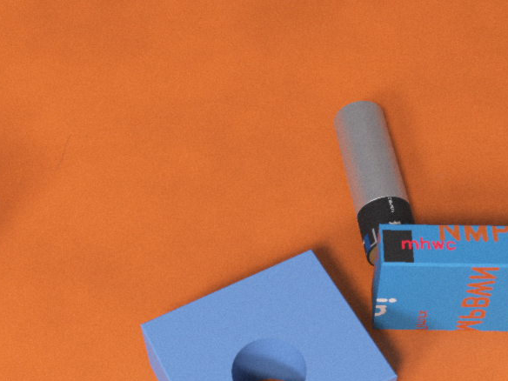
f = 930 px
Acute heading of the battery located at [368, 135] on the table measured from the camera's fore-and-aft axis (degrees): 5°
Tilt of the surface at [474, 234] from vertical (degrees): 90°
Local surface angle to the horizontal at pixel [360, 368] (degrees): 0°
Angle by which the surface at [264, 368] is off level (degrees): 90°
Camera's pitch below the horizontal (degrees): 51°
